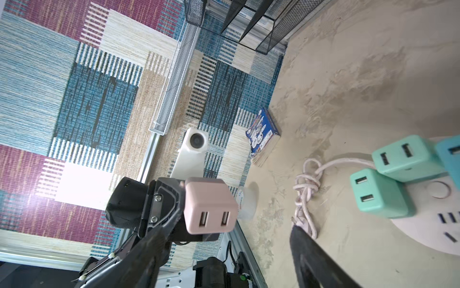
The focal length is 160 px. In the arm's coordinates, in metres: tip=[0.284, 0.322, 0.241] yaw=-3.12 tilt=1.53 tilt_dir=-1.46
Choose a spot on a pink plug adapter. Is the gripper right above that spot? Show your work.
Pink plug adapter: pixel (211, 206)
Going straight down, the gripper lands: right of the picture
Error right in the picture ≈ -0.014 m
Error up in the picture ≈ 0.026 m
Picture right, in the arm's axes = (cos(yaw), sin(yaw)) = (cos(-3.12), sin(-3.12)) = (-1.000, -0.022)
Picture up, in the arm's axes = (-sin(yaw), cos(yaw)) = (0.022, -1.000)
Move = error right * picture right + error up * picture up = -0.014 * (-1.000, -0.022) + 0.026 * (0.022, -1.000) = (0.015, -0.026) m
Goal = tip + move = (0.284, 0.322) + (0.015, -0.026) = (0.299, 0.296) m
Length of the move = sqrt(0.015^2 + (-0.026)^2) = 0.030 m
Lined up (within 0.02 m)? 0.030 >= 0.02, so no
